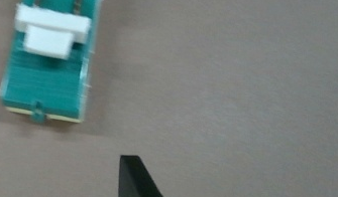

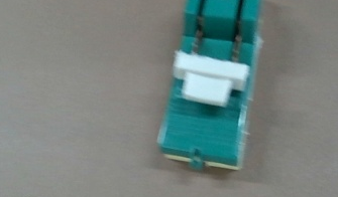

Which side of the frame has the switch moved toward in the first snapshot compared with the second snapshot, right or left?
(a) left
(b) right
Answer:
a
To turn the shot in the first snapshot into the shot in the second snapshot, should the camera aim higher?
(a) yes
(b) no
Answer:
a
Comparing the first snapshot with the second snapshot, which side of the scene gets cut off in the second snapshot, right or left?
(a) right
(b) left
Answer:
a
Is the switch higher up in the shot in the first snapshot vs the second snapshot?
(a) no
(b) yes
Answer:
b
